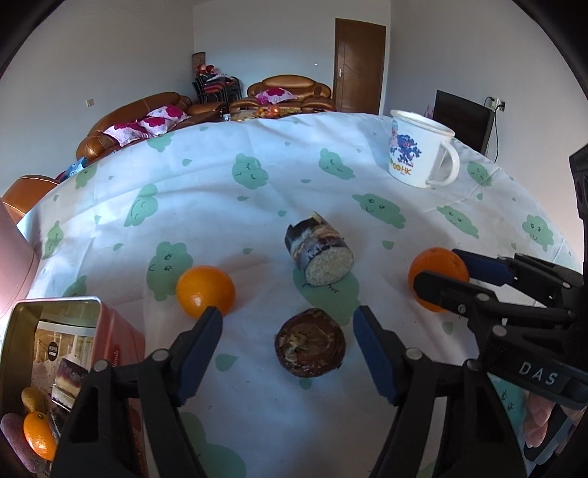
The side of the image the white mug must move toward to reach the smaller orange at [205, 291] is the left.
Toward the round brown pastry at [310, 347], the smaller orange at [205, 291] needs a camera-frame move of 0.060 m right, 0.024 m down and 0.022 m back.
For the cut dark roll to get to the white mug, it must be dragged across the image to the right.
